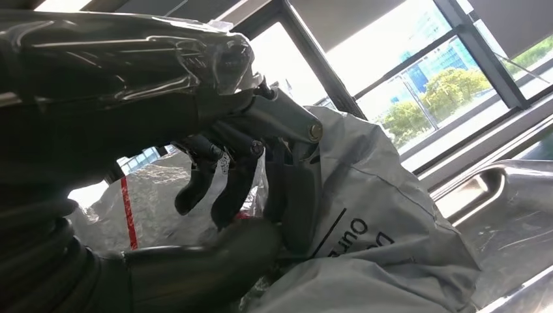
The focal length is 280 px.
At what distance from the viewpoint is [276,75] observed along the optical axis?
6.146ft

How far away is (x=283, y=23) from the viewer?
5.905ft

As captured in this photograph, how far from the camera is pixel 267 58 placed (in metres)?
1.871

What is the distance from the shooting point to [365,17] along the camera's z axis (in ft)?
5.458

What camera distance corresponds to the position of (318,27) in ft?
5.666

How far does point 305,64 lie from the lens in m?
1.824

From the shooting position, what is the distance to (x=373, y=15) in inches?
65.08

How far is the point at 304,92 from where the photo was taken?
185.0 cm

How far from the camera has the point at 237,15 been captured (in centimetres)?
185.3
